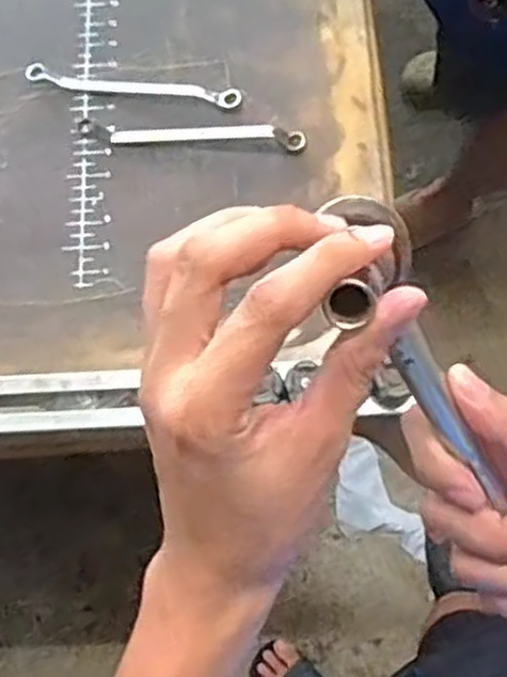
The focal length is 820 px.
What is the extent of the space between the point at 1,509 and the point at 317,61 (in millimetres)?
1020

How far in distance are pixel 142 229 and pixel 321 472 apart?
0.52 meters

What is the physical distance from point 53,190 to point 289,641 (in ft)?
3.12

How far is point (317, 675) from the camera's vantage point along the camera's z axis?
1.42 metres

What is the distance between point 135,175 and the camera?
788 millimetres

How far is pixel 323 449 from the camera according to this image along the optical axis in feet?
0.94

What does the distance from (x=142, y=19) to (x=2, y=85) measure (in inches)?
6.21

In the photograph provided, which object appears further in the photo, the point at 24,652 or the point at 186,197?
the point at 24,652

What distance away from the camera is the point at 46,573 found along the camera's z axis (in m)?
1.52

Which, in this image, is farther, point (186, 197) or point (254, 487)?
point (186, 197)

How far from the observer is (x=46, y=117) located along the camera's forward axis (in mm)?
806

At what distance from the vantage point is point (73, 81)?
0.81 metres

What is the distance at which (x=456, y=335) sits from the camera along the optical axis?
1.50 metres

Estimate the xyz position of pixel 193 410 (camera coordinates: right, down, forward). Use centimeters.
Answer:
(-1.9, 2.3, 26.2)

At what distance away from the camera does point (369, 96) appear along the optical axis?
2.671 ft

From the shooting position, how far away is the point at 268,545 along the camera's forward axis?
0.29 meters

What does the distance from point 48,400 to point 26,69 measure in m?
0.34

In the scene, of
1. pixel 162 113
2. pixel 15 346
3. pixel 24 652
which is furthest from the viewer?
pixel 24 652

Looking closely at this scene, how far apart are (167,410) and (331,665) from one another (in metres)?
1.28

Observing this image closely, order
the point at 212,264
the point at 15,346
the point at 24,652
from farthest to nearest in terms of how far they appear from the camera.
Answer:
1. the point at 24,652
2. the point at 15,346
3. the point at 212,264

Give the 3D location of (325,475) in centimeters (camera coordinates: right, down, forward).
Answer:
(2.5, 4.8, 29.1)

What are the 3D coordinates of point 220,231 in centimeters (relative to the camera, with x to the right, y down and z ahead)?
(-1.1, -3.5, 27.0)
